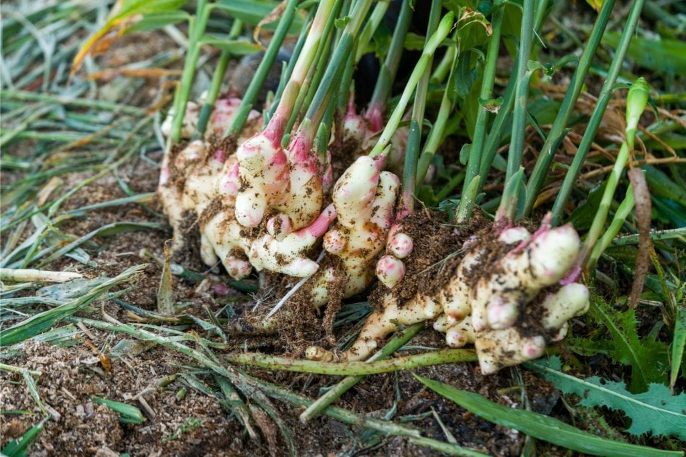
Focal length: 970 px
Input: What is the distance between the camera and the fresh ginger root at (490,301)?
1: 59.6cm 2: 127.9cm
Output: 1
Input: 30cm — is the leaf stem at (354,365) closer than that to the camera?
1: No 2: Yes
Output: 1
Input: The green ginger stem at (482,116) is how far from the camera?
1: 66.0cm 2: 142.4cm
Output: 1
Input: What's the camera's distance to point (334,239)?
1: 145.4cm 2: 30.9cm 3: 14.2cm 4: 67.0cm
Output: 4
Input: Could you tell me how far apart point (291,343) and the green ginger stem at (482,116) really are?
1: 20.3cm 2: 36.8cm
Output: 1
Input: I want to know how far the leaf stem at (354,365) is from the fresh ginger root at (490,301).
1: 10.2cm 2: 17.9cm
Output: 1
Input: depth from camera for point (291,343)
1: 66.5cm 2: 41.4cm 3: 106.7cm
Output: 1
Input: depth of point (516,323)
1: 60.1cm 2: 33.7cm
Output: 1
